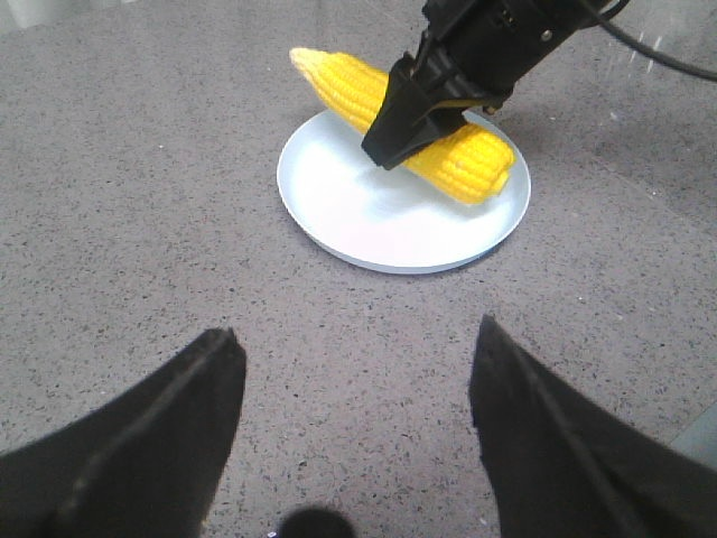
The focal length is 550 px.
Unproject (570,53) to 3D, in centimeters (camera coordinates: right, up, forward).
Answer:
(20.6, 18.6, 54.0)

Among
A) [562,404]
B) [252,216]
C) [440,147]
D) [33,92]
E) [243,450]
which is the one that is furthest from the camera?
[33,92]

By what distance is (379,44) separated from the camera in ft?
1.799

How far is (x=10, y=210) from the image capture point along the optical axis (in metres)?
0.393

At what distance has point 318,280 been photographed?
1.164 feet

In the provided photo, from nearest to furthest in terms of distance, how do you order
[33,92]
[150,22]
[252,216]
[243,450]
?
[243,450] < [252,216] < [33,92] < [150,22]

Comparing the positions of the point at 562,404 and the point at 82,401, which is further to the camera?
the point at 82,401

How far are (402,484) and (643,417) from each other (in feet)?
0.444

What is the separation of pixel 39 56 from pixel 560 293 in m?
0.513

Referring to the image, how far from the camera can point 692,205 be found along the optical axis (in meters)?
0.403

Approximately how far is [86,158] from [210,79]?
0.448 ft

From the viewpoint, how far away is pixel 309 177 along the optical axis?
0.412m

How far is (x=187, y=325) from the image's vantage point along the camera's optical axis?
0.332m

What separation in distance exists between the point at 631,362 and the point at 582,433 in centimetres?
27.4

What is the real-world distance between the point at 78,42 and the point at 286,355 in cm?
42.0

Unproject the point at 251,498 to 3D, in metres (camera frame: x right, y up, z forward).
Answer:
(-0.052, -0.123, 0.268)

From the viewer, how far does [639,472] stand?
0.069 m

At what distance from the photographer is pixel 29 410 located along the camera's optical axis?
297 mm

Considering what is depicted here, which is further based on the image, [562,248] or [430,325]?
[562,248]

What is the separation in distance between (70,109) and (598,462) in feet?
1.671

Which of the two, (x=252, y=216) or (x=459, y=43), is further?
(x=252, y=216)

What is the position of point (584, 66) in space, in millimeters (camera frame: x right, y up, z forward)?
(212, 168, 523)

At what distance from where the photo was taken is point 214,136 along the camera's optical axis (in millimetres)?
451
